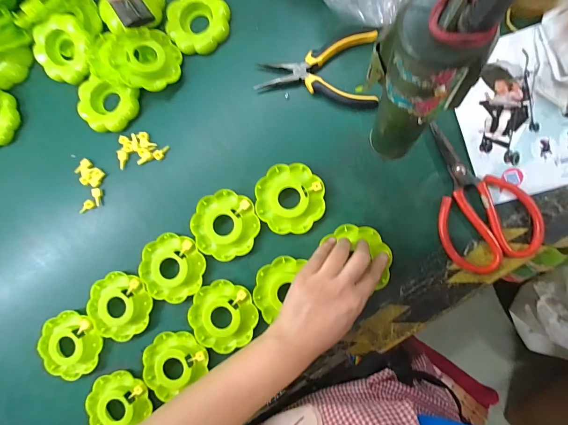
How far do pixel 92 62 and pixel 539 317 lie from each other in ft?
3.439

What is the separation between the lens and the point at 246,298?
0.384 metres

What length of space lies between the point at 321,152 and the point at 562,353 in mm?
931

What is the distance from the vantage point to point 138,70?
1.297 feet

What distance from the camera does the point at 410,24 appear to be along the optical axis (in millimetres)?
141

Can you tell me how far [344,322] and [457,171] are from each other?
0.219m

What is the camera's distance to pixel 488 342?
98.4 centimetres

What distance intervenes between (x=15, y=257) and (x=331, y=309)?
0.447 m

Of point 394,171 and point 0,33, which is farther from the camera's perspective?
point 0,33

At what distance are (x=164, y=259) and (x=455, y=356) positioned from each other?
3.308 feet

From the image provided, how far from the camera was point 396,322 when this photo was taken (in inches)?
14.64

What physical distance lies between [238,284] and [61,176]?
29.0 centimetres

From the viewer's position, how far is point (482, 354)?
3.220ft

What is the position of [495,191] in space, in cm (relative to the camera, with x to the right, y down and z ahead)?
(24.6, -2.4, 36.1)

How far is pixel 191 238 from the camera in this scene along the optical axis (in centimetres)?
39.7

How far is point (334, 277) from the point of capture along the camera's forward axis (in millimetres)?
312

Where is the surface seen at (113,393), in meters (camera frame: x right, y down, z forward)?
(-0.215, 0.230, 0.393)

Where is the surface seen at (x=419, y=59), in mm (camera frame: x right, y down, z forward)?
(62, -70, 141)

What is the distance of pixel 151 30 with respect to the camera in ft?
1.364
